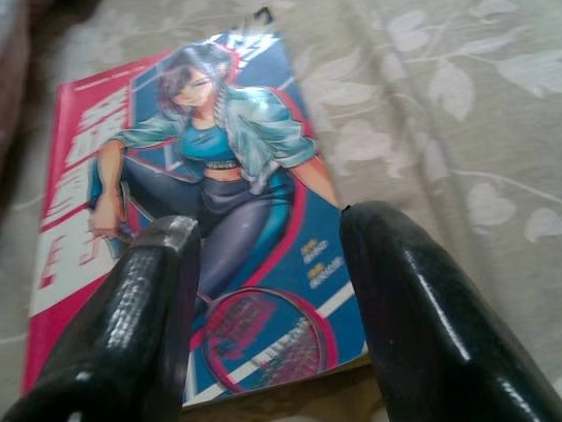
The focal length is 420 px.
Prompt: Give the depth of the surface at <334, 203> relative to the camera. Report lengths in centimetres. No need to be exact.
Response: It's about 18cm away.

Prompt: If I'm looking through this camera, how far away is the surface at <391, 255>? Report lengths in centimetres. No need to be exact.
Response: I'd say 8cm.

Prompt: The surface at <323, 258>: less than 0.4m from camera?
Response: Yep.

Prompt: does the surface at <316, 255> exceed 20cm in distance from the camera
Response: Nope.

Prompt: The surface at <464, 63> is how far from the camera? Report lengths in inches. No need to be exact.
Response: Around 8in.

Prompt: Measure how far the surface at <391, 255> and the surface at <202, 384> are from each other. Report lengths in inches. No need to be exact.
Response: My estimate is 4in.

